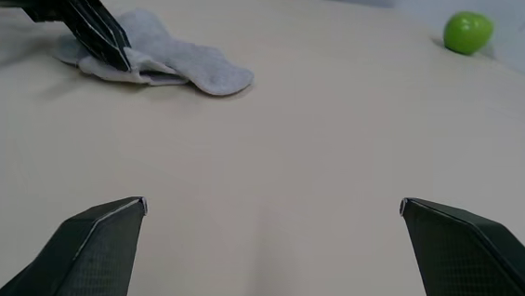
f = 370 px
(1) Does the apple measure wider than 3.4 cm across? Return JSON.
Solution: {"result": true}
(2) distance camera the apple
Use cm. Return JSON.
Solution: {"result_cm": 62.1}
